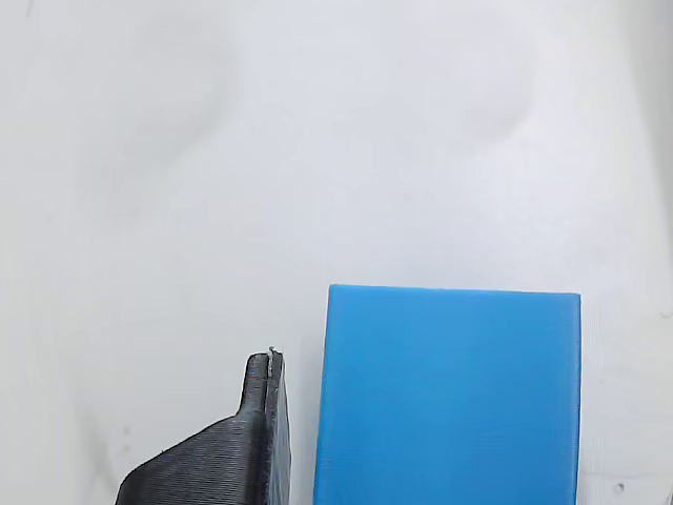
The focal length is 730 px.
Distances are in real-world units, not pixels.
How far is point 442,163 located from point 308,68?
0.047 m

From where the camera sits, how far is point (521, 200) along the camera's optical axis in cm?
18.3

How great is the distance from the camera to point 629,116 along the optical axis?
0.626 ft

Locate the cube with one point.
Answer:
(450,395)

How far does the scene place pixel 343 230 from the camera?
18.2cm

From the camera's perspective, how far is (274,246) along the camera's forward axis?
7.16 inches

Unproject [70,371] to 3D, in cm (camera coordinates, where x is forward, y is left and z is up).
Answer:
(17.3, 7.4, -3.0)

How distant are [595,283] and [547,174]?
32 mm

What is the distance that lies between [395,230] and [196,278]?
0.170ft

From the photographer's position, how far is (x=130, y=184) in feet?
0.622

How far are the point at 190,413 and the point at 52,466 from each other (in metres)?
0.043

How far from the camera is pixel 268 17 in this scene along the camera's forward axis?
20.4 centimetres

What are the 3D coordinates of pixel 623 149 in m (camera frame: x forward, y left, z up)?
(0.187, -0.074, 0.029)

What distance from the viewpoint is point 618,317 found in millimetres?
172

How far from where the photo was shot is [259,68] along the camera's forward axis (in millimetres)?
199
